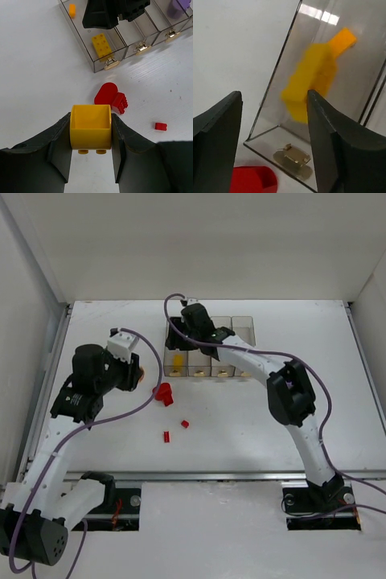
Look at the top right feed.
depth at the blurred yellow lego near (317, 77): 19.9 cm
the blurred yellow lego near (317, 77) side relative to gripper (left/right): right
